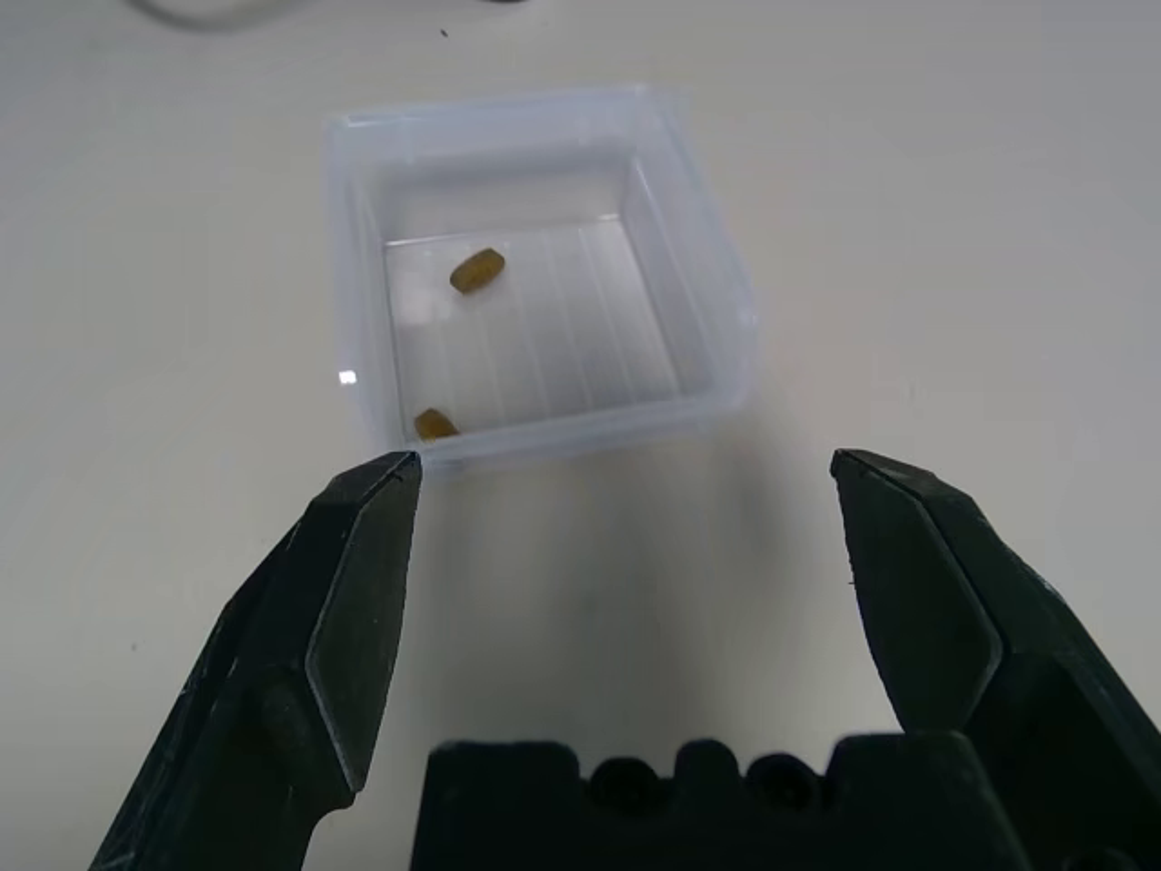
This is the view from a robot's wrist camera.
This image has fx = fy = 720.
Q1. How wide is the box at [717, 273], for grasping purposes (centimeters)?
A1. 11.7

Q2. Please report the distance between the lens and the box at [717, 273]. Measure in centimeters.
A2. 21.4

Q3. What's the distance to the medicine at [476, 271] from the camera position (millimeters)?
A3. 211

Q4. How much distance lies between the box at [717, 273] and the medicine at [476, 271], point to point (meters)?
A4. 0.072

